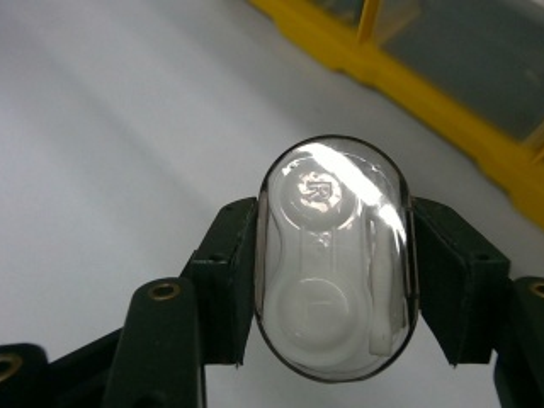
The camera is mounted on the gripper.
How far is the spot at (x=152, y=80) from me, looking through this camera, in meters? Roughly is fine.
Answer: ~0.24 m
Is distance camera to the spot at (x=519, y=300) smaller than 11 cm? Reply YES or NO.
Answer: YES
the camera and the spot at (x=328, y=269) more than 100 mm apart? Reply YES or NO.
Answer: NO
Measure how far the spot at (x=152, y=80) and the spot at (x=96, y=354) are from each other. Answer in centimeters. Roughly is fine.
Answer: ~21 cm
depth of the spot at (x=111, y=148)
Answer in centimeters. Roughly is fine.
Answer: ~21 cm
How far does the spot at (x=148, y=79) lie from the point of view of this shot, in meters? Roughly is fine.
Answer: ~0.24 m
